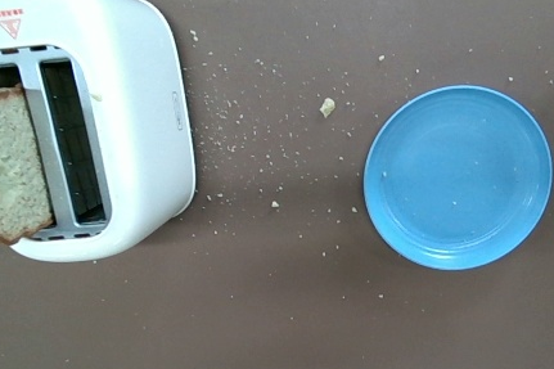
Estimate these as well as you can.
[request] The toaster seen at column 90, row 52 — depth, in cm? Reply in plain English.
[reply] The depth of the toaster seen at column 90, row 52 is 36.5 centimeters.
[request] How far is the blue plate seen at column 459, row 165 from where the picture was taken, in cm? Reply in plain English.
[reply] The blue plate seen at column 459, row 165 appears at a camera distance of 53.6 centimeters.
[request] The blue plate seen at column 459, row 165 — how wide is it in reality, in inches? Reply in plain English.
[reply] The blue plate seen at column 459, row 165 is approximately 7.8 inches in width.
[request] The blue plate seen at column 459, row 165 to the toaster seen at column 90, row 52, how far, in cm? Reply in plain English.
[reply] The real-world distance between the blue plate seen at column 459, row 165 and the toaster seen at column 90, row 52 is approximately 36.5 centimeters.
